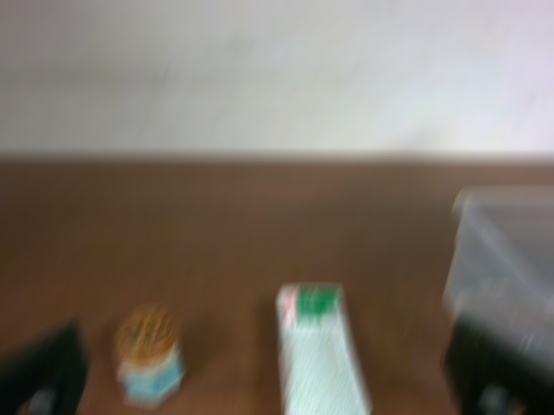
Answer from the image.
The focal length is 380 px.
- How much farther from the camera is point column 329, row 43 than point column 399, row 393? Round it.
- around 0.28 meters
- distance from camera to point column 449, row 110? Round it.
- around 0.60 meters
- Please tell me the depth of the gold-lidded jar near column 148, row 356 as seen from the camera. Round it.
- around 0.23 meters
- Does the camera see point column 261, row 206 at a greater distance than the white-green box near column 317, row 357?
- yes
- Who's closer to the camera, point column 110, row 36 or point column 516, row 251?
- point column 516, row 251
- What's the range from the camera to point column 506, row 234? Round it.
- around 0.33 meters
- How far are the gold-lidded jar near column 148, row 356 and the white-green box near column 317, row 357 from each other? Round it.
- around 0.11 meters
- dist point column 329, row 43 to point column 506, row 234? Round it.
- around 0.36 meters
